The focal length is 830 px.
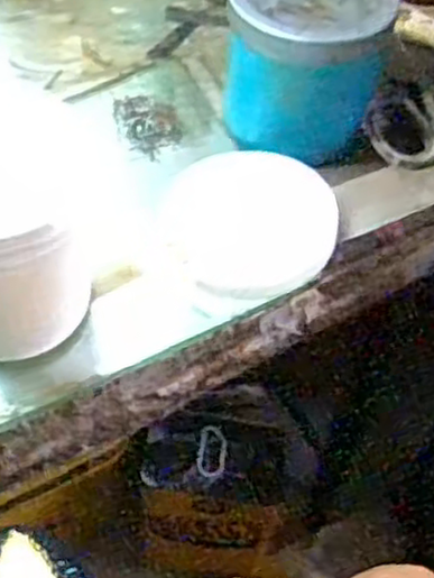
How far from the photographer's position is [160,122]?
68.3cm

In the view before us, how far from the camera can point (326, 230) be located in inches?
23.20

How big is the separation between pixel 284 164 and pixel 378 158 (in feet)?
0.272

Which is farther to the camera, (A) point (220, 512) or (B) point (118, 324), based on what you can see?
(A) point (220, 512)

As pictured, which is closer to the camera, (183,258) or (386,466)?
(183,258)

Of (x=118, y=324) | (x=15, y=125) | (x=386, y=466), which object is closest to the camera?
(x=118, y=324)

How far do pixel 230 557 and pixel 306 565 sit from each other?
0.290ft

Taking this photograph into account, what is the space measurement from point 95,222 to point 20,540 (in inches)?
9.82

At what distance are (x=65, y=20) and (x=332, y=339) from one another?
440mm

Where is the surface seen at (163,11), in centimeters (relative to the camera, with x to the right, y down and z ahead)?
(-5.4, -27.2, 80.9)

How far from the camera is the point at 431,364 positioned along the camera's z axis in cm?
89.9

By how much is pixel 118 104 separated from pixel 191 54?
0.107m

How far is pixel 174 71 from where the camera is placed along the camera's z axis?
0.736m

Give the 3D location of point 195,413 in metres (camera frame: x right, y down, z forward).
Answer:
(-0.026, 0.144, 0.961)

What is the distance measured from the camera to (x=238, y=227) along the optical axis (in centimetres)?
60.0

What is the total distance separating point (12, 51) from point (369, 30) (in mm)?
333

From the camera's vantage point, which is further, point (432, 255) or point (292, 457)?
point (292, 457)

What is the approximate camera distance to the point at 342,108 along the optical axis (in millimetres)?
662

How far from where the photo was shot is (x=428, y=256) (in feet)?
2.241

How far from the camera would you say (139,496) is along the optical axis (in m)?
0.959

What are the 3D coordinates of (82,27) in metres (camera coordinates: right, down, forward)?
(-0.130, -0.252, 0.787)

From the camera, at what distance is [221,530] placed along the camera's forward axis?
978mm

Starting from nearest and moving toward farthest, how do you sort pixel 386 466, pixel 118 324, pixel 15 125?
pixel 118 324 → pixel 15 125 → pixel 386 466
